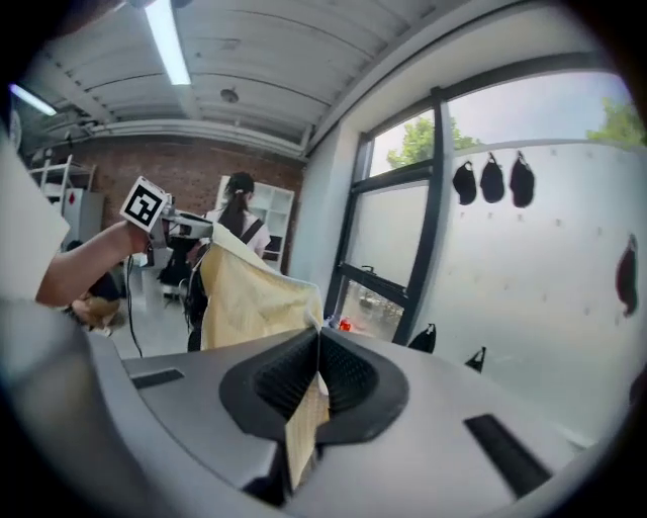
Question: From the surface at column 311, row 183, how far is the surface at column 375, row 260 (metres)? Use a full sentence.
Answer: The estimated distance from the surface at column 375, row 260 to the surface at column 311, row 183 is 1.40 meters.

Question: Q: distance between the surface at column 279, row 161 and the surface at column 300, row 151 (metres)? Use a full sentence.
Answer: The direct distance between the surface at column 279, row 161 and the surface at column 300, row 151 works out to 0.45 meters.

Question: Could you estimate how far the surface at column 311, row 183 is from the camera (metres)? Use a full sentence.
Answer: The surface at column 311, row 183 appears at a camera distance of 1.98 meters.

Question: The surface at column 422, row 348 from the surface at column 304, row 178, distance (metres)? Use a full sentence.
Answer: The distance from the surface at column 422, row 348 to the surface at column 304, row 178 is 2.60 meters.

